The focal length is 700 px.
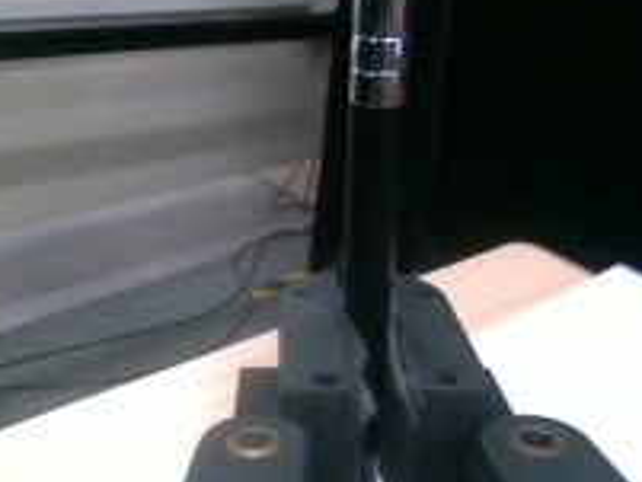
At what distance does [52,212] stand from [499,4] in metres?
1.004

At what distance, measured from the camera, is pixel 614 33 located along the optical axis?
1.180 meters

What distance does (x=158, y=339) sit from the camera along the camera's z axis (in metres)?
1.574

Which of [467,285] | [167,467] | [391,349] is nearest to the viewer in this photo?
[391,349]

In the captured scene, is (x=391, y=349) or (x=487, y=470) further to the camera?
(x=391, y=349)

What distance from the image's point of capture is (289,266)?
1.950 meters

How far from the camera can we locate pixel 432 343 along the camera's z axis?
8.7cm

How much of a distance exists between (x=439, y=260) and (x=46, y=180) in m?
0.888

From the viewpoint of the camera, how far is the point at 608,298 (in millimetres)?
594

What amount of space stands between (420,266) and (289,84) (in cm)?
57.4

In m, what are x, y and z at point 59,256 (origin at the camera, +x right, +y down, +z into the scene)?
(-0.635, 0.039, 1.653)

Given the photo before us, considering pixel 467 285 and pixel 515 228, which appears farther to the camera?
pixel 515 228

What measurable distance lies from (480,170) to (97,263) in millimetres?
946

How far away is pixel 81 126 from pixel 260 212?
0.727 meters

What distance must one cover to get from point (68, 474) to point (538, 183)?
1.157 m

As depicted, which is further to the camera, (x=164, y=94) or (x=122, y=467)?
(x=164, y=94)

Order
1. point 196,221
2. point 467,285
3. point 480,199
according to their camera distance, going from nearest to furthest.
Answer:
point 467,285, point 480,199, point 196,221

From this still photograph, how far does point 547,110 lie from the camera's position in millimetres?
1308

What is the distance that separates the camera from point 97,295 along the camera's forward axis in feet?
5.550

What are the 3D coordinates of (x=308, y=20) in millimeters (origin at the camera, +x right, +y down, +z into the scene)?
(-24, -383, 1237)

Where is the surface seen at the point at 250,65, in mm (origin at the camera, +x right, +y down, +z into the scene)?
(-170, -418, 1685)

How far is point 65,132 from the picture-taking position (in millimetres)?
1429

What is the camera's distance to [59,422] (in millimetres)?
410
